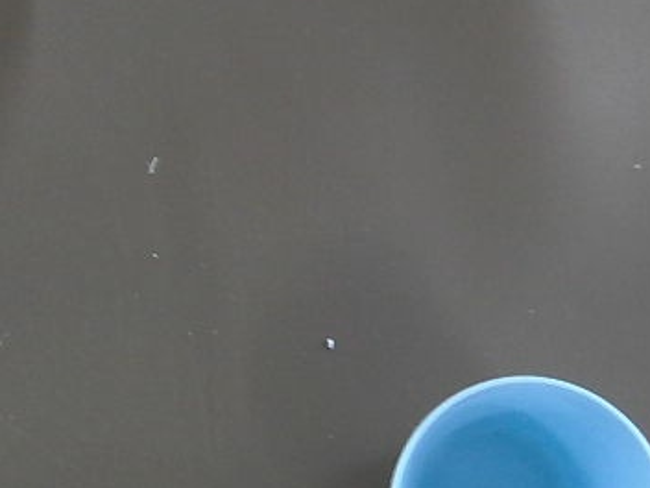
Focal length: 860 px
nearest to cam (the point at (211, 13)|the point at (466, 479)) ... The point at (466, 479).
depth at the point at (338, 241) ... 32.9 cm.
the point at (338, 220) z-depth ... 33.1 cm.
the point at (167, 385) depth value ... 32.0 cm.
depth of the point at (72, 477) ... 31.4 cm.
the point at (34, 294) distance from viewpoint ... 33.2 cm.
